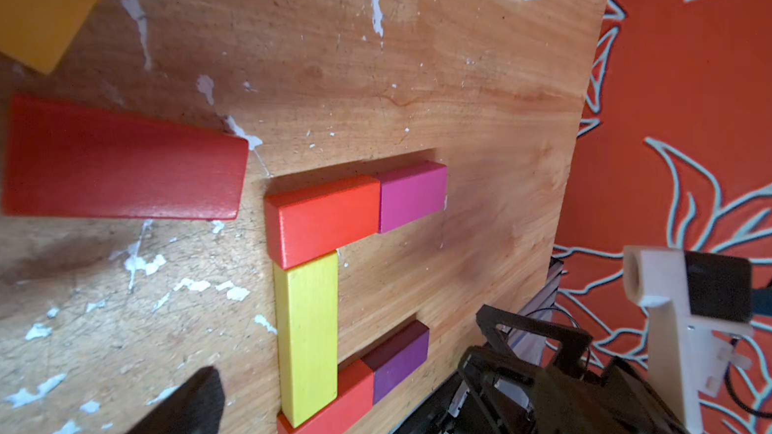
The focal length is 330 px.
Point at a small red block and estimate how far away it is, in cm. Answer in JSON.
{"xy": [92, 162], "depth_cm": 9.2}
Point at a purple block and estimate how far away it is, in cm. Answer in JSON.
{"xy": [411, 187], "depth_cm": 19.4}
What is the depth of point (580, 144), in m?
0.52
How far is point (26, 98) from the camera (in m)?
0.08
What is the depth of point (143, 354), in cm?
12.7
